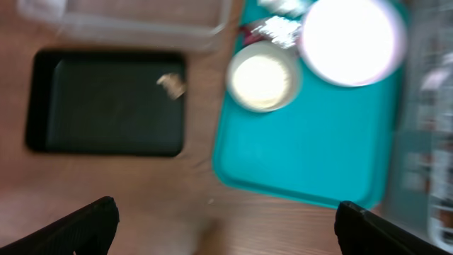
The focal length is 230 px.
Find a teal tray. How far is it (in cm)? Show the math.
Location: (304, 153)
Opposite edges: (220, 115), (390, 142)
Size in pixels = √((390 - 220)² + (142 - 115)²) = 172 px
Actual size ≈ 31.1 cm
Depth = focal length × actual size / size in pixels = 230 × 31.1 / 172 = 41.6 cm
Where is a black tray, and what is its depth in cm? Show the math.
Location: (102, 112)
Opposite edges: (29, 99), (183, 105)
Size in pixels = √((183 - 29)² + (105 - 99)²) = 154 px
Actual size ≈ 28.3 cm
Depth = focal length × actual size / size in pixels = 230 × 28.3 / 154 = 42.3 cm
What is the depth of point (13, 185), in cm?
41.1
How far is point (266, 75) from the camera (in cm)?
41.8
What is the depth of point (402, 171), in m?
0.378
